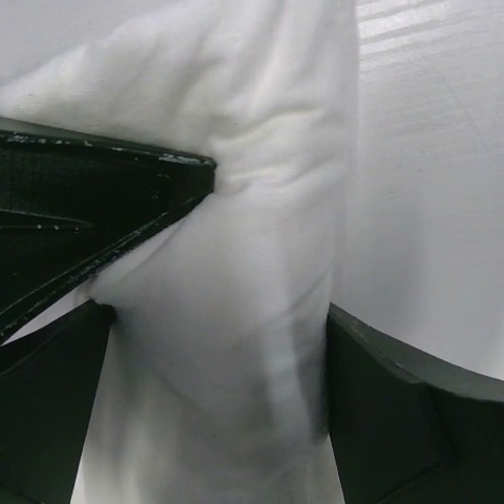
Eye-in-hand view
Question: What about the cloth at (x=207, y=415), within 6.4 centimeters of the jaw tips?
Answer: yes

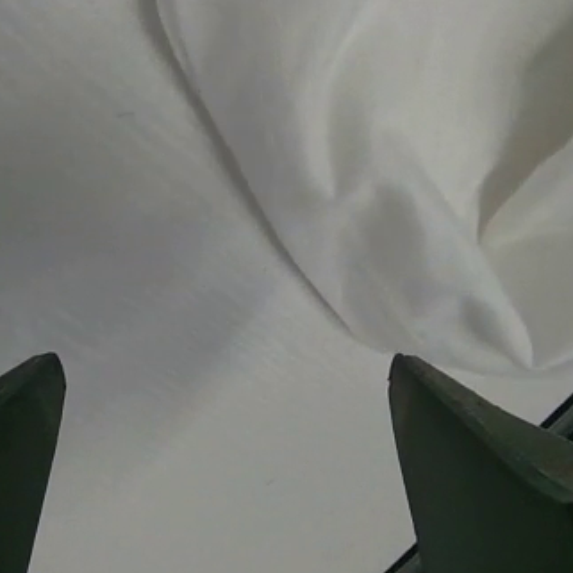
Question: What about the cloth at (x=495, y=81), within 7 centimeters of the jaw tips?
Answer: no

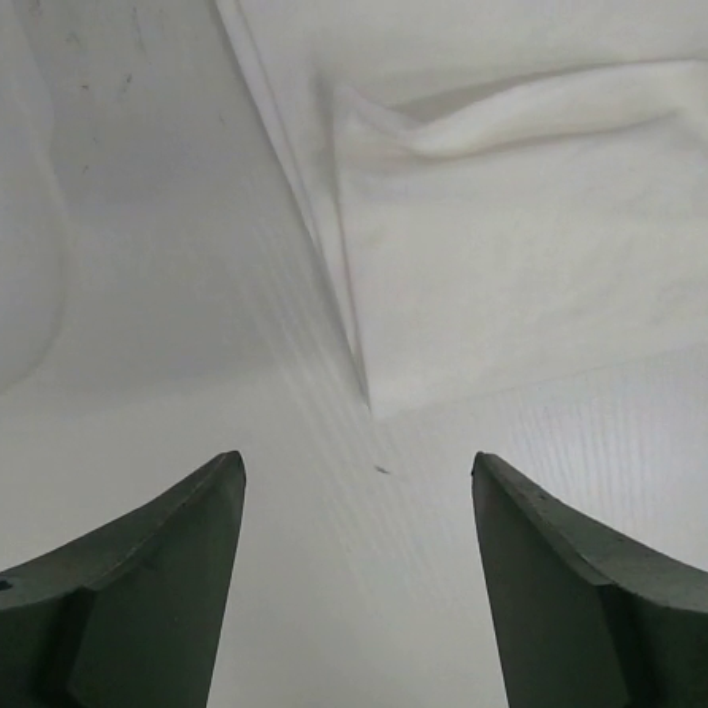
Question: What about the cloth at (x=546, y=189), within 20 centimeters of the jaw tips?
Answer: yes

